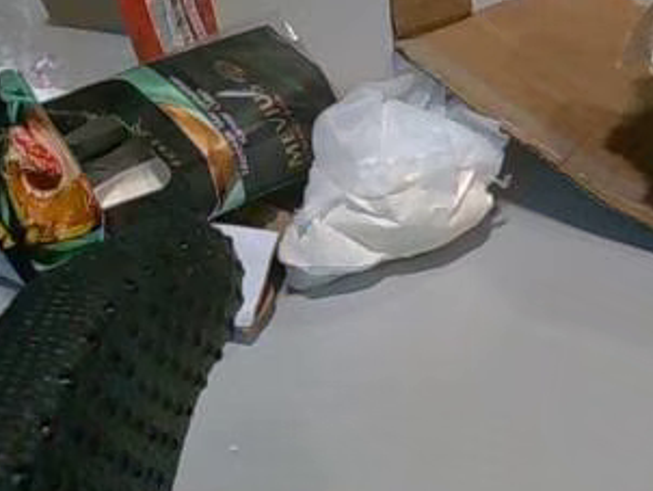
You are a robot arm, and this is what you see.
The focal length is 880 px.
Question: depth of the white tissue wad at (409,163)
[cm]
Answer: 21.2 cm

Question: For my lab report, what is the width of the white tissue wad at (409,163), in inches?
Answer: 2.1 in

